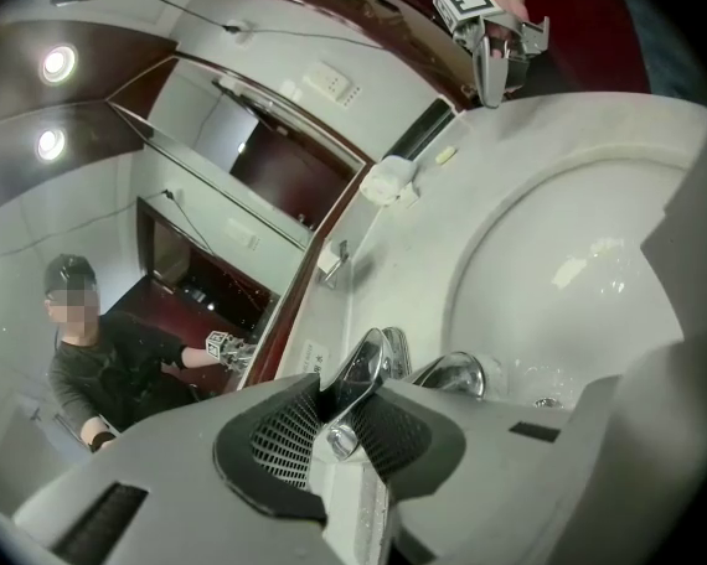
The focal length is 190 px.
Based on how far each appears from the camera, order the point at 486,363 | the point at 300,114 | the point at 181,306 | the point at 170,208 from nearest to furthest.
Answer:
the point at 486,363, the point at 300,114, the point at 170,208, the point at 181,306

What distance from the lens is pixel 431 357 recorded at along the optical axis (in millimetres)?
182

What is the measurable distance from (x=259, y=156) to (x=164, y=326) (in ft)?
5.35

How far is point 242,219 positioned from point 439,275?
0.86 m

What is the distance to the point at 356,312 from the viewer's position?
0.36 m

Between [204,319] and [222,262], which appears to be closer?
[222,262]

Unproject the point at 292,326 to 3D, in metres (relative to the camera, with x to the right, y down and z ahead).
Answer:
(-0.090, 0.066, 0.264)

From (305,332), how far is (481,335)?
230 millimetres

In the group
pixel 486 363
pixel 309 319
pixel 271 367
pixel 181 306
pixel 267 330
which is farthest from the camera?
pixel 181 306

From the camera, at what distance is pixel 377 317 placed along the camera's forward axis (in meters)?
0.30

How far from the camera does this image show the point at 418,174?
1.691 ft

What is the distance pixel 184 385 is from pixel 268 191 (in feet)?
5.51

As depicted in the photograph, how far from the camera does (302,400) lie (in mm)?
83

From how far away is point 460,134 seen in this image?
16.30 inches

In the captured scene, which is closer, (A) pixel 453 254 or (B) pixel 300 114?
(A) pixel 453 254

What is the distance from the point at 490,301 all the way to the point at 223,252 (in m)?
1.10

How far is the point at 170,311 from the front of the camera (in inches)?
41.17

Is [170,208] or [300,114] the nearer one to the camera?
[300,114]

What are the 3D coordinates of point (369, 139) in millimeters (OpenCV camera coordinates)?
(66, -515, 579)

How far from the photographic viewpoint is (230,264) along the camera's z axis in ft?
3.03

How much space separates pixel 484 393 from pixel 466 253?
0.20 metres

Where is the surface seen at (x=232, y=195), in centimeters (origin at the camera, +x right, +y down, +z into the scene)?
(-53.1, -39.4, 68.7)

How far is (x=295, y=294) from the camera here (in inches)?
12.30
